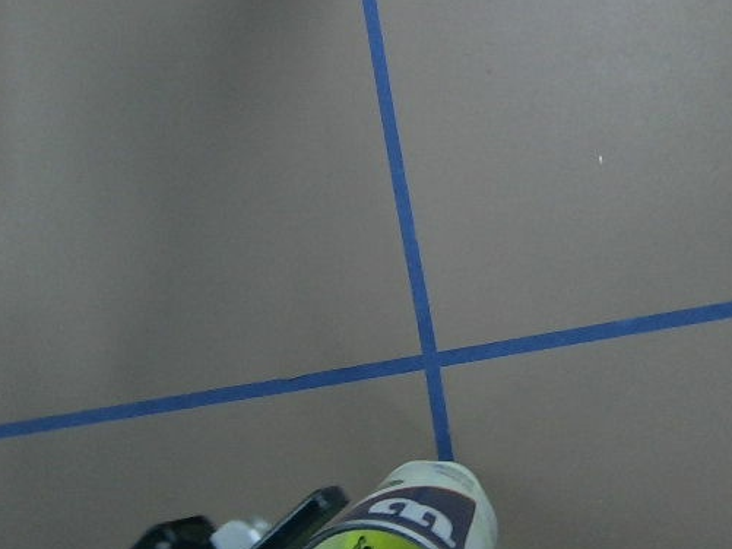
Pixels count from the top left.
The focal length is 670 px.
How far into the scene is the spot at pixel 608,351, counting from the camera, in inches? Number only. 16.6
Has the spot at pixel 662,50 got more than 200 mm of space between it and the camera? yes
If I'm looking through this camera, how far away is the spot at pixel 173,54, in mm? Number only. 516
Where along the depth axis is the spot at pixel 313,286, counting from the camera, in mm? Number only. 468
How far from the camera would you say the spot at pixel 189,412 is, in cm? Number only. 47.4
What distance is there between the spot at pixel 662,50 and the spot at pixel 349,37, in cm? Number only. 21.6
